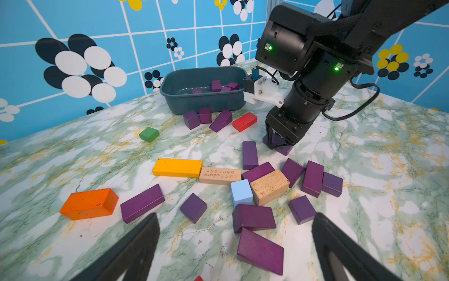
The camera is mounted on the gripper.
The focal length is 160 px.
Sweeping your eyes right to left across the picture, which one do you see second, the tan block near (270, 185) or the orange block near (91, 204)?
=> the orange block
In a horizontally flipped copy of this image, which side of the small purple cube near (194, 207) would the orange block near (91, 204) be on, left or right?
=> right
Which word wrongly describes where the tan block near (270, 185) is relative to the small purple cube near (194, 207), right or left?
=> left
